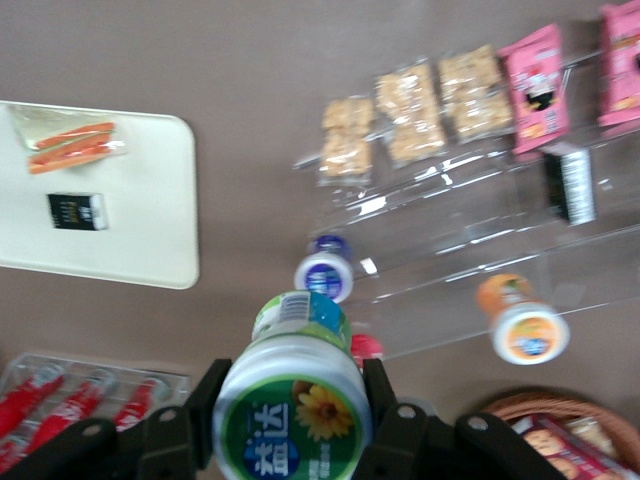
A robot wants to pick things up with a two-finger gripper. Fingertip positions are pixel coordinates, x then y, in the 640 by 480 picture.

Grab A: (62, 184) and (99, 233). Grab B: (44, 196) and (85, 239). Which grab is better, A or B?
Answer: A

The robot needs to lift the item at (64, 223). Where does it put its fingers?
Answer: [[77, 185], [86, 231]]

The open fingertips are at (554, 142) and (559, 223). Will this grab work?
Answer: Yes

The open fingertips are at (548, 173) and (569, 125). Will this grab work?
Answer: No

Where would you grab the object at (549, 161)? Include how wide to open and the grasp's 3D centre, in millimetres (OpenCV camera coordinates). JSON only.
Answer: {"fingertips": [[526, 189], [598, 180]], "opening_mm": 71, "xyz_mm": [251, -59, 404]}

